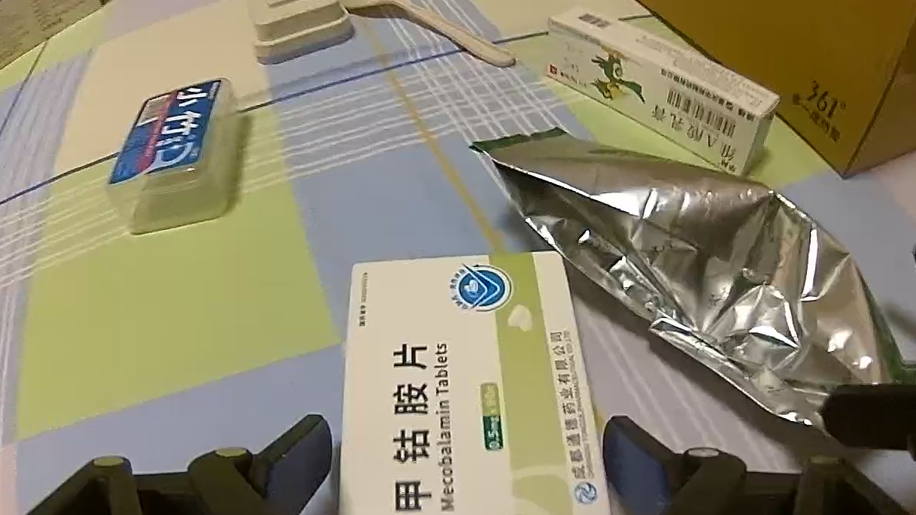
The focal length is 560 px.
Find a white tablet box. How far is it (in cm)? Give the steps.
Location: (467, 404)
Edges: (341, 427), (592, 413)
Apparent size = sqrt((592 - 341)**2 + (427 - 413)**2) = 251 px
True size ~ 6.4 cm
Distance = focal length * true size / apparent size = 560 * 6.4 / 251 = 14.3 cm
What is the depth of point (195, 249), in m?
0.226
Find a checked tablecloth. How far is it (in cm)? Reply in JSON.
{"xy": [174, 320], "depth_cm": 20.3}
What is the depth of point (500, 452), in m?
0.133
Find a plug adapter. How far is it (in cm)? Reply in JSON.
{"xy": [298, 16], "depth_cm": 29.8}
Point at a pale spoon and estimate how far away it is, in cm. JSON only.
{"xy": [429, 23], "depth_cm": 32.6}
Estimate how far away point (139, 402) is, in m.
0.181
